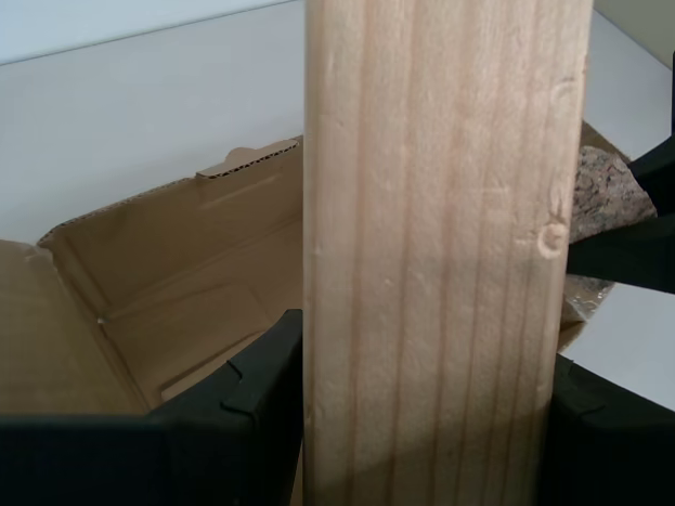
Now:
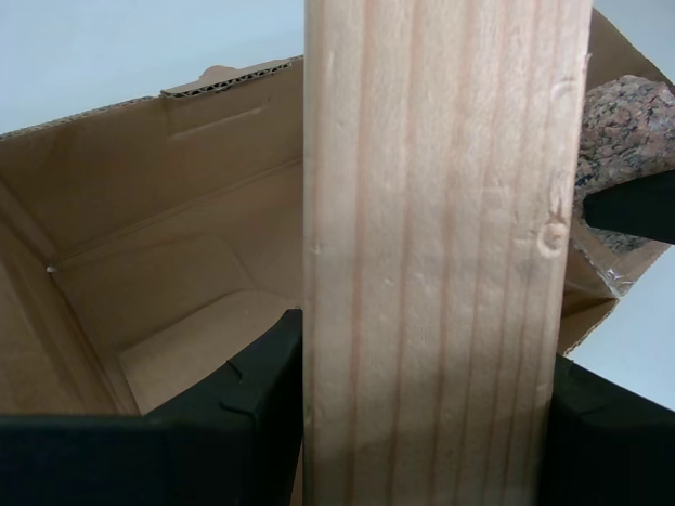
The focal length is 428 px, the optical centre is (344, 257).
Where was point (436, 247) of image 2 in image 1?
moved
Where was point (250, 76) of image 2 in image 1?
[267, 157]
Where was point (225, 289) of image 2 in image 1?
[249, 331]
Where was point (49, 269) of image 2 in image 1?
[99, 321]
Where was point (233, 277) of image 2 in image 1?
[255, 320]
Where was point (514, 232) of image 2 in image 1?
moved
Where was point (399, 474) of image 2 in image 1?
moved
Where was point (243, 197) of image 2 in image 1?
[260, 249]
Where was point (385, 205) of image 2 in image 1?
moved
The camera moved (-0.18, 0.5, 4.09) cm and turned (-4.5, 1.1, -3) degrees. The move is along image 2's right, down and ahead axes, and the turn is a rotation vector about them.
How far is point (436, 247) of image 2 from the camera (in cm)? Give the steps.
Match in image 1: it moved, so can't triangulate
Estimated depth ≈ 6.6 cm
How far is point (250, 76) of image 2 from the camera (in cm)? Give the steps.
Match in image 1: (267, 157)
Lens distortion: small
Corrected for the turn = (267, 157) rotated by (4.5, -1.1, 3) degrees = (263, 116)
Parallax in y = 116 - 76 = 40 px
Pixels from centre = 116 - 257 = -141 px
Depth = (focal length × move down - pixels from centre × move ahead) / parallax = (428 × 0.5 - (-141) × 4.09) / 40 = (214 - (-576.69)) / 40 = 790.69 / 40 = 19.8 cm
